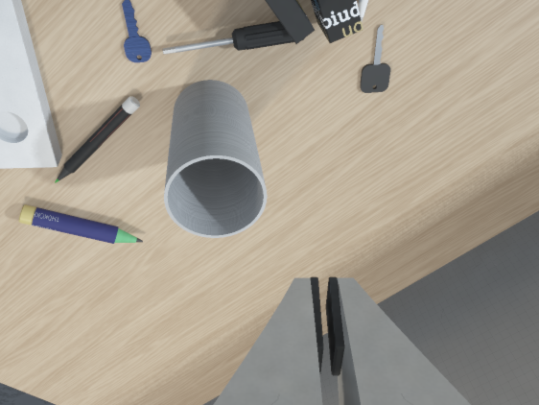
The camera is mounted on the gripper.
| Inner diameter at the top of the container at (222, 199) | 2.6in |
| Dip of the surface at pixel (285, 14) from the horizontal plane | 0° |
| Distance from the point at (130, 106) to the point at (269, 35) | 5.0in |
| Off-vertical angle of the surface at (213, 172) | 1° |
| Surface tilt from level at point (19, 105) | 0° |
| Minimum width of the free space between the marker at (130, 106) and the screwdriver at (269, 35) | 1.9in |
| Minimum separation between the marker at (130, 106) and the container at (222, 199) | 1.1in |
